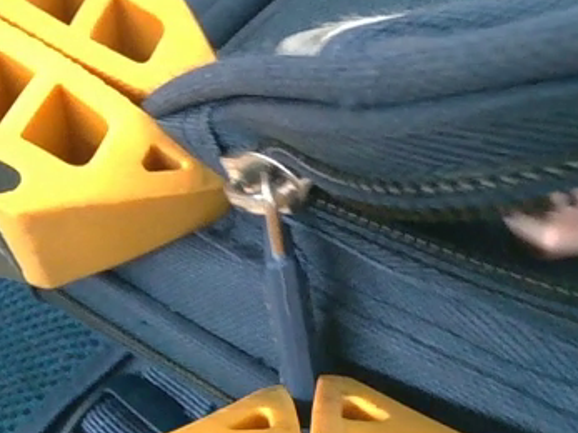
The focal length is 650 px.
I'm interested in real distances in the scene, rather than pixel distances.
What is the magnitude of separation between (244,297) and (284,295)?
0.012m

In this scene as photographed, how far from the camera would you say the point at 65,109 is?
9.0cm

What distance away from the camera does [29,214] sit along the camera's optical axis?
0.082m

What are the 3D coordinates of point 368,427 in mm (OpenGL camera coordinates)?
(9, -25, -78)

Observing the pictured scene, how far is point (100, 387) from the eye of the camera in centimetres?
14.0

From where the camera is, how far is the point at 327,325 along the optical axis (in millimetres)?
96

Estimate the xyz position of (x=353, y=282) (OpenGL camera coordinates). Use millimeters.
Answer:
(9, -9, -92)

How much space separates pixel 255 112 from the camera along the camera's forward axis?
0.080 m

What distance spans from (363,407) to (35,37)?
0.066 m

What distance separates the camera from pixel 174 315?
0.112 m

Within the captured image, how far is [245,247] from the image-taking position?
9.8cm

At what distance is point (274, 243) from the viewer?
89 millimetres

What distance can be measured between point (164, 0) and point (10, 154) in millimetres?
35
